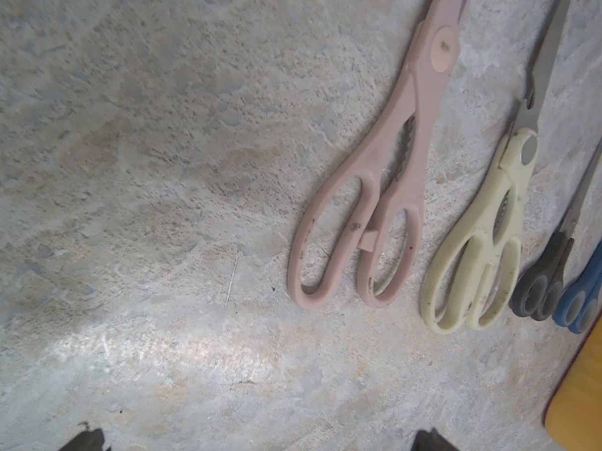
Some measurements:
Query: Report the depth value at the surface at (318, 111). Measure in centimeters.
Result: 14.4 cm
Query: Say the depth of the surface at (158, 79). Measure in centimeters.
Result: 10.9 cm
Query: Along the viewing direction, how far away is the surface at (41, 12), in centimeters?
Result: 9.0 cm
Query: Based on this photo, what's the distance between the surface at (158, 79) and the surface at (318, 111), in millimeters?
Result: 64 mm
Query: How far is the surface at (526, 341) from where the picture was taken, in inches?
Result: 12.0 in
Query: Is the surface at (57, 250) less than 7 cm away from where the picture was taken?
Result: no
